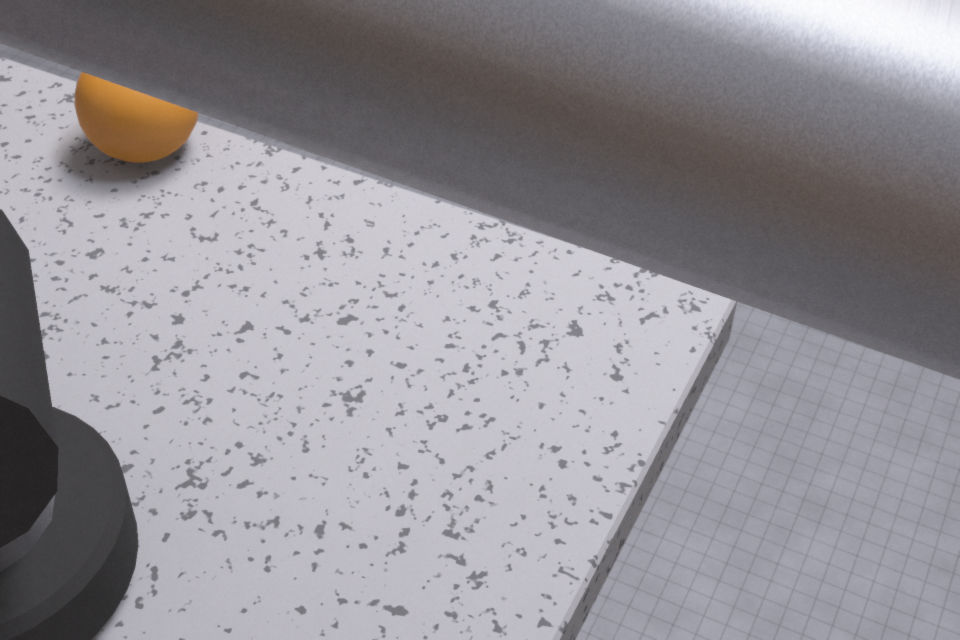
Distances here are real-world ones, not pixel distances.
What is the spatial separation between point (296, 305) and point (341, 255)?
39 mm

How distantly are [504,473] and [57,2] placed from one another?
322 millimetres

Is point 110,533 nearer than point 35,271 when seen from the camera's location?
Yes

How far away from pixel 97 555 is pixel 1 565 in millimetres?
31

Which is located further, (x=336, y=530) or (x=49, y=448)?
(x=336, y=530)

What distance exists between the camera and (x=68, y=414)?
0.505 m

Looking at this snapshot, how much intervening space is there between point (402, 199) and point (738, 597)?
2.552 ft

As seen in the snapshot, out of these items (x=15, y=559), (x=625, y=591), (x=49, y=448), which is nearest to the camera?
(x=49, y=448)

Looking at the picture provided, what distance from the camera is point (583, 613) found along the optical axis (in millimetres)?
505

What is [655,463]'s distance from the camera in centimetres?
54.5

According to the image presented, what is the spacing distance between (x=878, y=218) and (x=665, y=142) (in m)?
0.037

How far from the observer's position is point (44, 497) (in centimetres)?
40.9

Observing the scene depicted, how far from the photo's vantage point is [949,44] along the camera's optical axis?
21.6 centimetres

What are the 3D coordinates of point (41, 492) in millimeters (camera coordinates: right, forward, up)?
(-135, 407, -53)

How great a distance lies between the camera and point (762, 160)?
218 millimetres

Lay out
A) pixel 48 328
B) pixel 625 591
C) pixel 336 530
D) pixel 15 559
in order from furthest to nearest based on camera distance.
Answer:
pixel 625 591
pixel 48 328
pixel 336 530
pixel 15 559

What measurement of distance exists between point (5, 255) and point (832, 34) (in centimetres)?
30.0

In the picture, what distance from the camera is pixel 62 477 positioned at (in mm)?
480

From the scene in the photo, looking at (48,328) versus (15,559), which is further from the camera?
(48,328)

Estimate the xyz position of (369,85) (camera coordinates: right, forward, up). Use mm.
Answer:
(-19, 232, 41)

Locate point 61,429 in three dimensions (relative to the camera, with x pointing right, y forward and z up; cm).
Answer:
(-15.7, 49.6, -4.1)

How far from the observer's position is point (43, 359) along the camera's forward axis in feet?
1.381

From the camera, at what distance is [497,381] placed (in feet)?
1.854
